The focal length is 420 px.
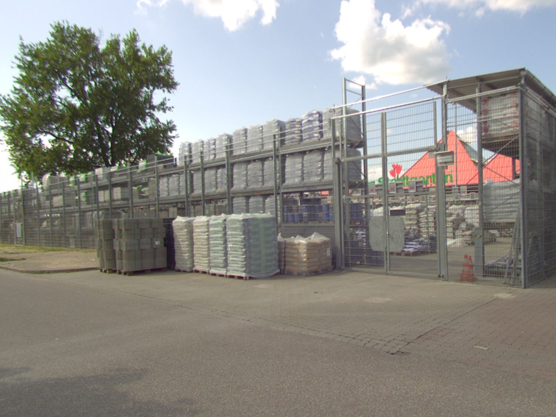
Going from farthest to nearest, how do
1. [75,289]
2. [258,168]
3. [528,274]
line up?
[258,168] → [75,289] → [528,274]

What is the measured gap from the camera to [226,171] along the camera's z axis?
652 inches

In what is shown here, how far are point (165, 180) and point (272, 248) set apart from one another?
10.2 meters

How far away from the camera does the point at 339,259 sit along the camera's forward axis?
11.7m

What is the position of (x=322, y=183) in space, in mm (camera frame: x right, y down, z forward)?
(1379, -736, 12868)

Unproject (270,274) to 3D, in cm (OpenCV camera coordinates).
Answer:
(-19, 173, 1123)

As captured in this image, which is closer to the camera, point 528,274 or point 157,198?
point 528,274

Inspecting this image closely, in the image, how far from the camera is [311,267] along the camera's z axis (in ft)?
36.4

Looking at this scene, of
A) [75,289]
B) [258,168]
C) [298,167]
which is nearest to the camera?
[75,289]

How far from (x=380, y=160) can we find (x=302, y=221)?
3781mm

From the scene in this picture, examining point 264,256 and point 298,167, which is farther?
point 298,167

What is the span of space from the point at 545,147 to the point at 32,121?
4442 cm

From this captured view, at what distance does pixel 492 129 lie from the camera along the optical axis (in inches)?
388

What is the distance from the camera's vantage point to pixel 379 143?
34.6 feet

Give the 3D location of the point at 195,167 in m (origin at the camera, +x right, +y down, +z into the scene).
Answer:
(-3.41, -1.64, 17.91)

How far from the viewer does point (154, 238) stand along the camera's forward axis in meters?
13.1

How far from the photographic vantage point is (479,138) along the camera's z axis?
32.6 feet

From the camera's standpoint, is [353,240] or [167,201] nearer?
[353,240]

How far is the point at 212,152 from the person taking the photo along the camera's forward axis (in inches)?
680

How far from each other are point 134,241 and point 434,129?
884cm

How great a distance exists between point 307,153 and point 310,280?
5.79 m

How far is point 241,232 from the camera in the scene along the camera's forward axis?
10770mm

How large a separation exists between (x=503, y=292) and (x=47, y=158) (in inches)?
1760
